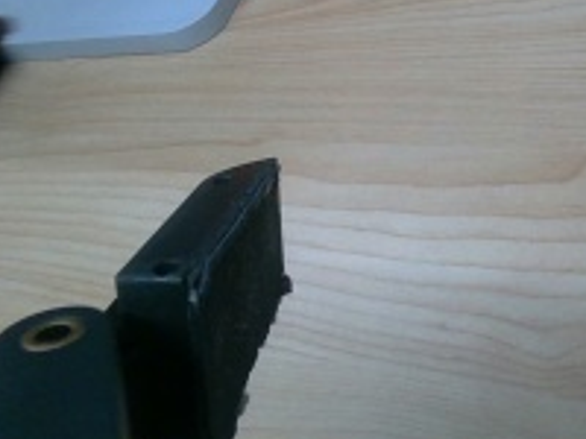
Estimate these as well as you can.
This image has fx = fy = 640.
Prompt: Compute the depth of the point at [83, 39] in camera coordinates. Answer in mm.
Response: approx. 352 millimeters

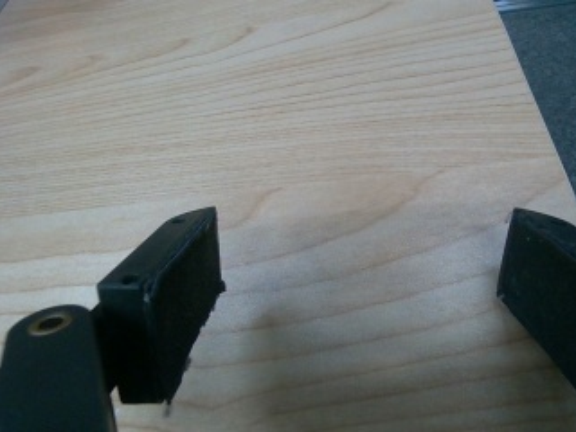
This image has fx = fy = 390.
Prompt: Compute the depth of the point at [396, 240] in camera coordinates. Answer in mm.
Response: approx. 114 millimeters

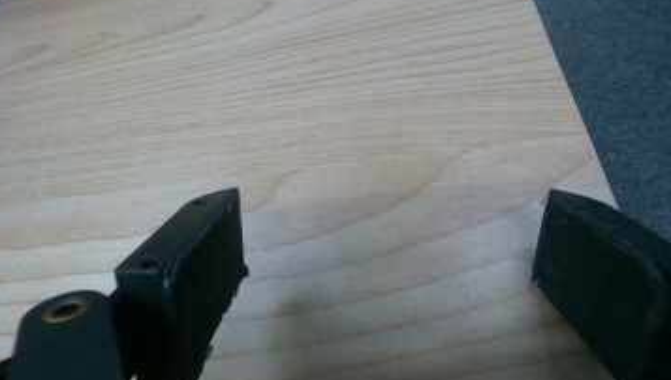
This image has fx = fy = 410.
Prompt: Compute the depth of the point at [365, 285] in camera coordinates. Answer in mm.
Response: approx. 110 millimeters

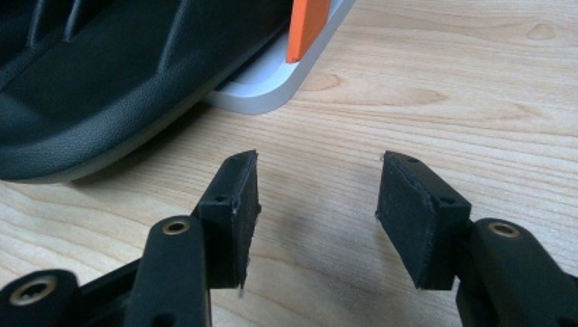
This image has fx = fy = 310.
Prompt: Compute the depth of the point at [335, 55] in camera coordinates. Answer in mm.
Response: approx. 173 millimeters

